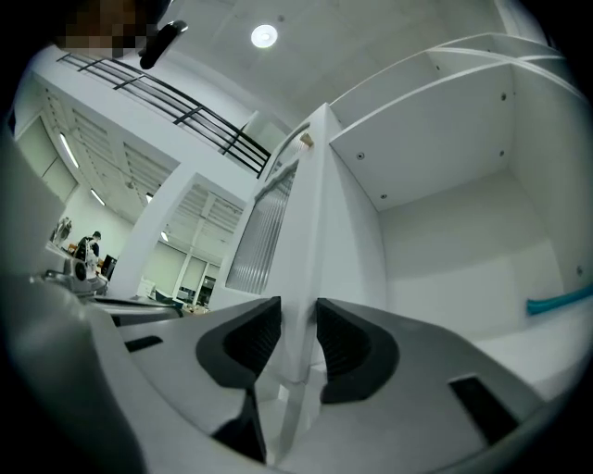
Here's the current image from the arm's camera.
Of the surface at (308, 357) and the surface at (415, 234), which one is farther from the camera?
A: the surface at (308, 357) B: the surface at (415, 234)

B

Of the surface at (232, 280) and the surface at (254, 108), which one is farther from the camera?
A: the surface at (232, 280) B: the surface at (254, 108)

B

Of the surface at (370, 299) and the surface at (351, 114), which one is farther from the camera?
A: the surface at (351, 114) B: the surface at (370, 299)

A

